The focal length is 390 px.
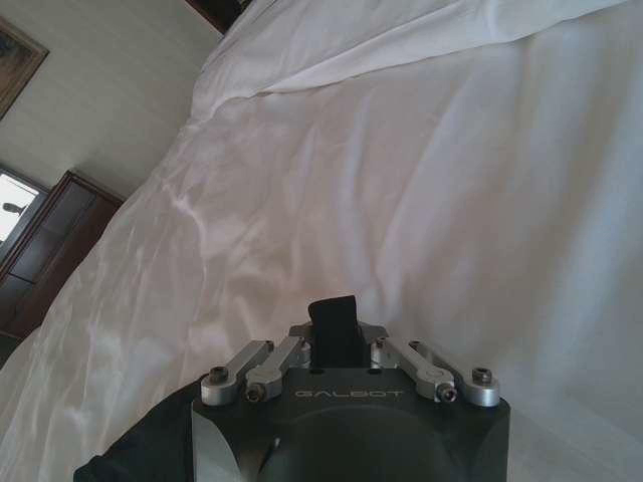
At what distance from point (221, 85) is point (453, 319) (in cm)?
76.2

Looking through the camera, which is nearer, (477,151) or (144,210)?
(477,151)

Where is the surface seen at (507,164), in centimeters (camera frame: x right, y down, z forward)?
(9.6, -4.0, 19.6)

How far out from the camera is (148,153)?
310.4 cm

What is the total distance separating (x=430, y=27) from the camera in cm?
27.9

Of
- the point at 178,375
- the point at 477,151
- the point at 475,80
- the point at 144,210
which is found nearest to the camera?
the point at 477,151

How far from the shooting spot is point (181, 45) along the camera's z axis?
9.984 ft

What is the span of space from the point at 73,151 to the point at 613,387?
11.188 feet

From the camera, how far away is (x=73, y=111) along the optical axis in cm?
282.1

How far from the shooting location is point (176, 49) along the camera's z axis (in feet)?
9.953

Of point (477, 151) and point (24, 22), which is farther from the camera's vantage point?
point (24, 22)

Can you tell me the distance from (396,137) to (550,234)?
0.458 feet

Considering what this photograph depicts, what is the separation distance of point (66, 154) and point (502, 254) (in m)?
3.360

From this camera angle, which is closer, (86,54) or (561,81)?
(561,81)

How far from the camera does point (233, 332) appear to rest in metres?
0.318

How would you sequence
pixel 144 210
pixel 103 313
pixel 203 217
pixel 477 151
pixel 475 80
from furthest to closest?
pixel 144 210 > pixel 103 313 > pixel 203 217 > pixel 475 80 > pixel 477 151

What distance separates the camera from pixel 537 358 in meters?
0.146

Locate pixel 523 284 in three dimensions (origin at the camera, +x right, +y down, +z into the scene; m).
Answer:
(0.086, 0.017, 0.162)

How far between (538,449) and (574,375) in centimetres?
2.9

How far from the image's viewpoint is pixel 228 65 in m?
0.753

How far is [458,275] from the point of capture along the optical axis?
0.190 metres

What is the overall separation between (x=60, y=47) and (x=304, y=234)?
10.777 ft

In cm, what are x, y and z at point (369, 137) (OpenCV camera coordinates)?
(4.0, -8.2, 30.0)
